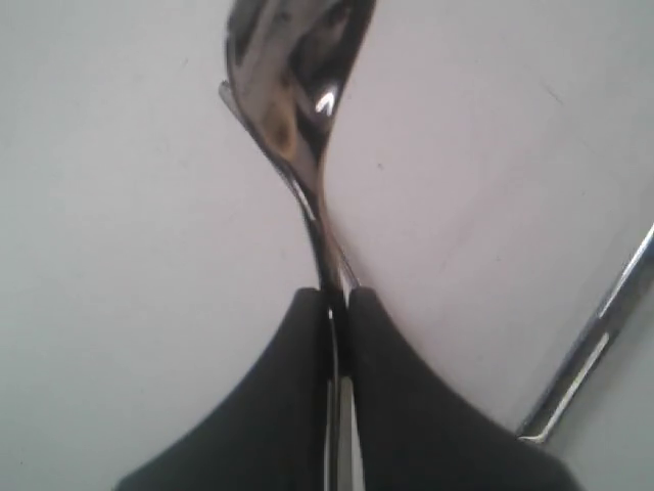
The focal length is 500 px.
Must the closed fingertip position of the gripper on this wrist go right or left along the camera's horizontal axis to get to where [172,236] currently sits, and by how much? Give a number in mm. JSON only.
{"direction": "left", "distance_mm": 66}

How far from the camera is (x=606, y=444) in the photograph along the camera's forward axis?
202 mm

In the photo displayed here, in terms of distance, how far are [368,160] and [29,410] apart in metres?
0.184

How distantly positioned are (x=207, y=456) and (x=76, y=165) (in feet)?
0.637

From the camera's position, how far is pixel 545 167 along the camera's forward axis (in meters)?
0.208

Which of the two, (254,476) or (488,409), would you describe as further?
(488,409)

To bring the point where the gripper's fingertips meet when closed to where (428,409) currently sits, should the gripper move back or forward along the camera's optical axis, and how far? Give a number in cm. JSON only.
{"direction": "back", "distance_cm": 4.5}

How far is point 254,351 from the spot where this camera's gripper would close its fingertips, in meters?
0.101

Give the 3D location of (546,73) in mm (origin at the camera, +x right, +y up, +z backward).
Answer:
(91, 63, -209)

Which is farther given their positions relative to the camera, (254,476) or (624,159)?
(624,159)

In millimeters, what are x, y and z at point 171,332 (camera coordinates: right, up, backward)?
(-67, -46, -218)

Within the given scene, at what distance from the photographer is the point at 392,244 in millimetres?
211

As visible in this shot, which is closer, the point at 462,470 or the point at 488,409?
the point at 462,470

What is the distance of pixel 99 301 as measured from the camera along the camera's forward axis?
0.222 meters

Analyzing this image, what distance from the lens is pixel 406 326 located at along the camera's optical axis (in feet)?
0.685

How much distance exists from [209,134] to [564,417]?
0.187 metres

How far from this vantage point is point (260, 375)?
0.091 meters

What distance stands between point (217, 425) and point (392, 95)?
0.553 ft

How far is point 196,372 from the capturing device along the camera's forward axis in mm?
217

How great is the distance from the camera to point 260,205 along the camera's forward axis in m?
0.217

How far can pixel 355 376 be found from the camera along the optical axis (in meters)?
0.092

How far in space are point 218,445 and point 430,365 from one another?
154 mm

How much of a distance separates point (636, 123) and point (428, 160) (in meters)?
0.084

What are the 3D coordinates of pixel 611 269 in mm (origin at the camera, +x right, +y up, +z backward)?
(115, -18, -204)

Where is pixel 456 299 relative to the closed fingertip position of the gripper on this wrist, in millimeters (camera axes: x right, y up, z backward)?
(54, 1, -88)
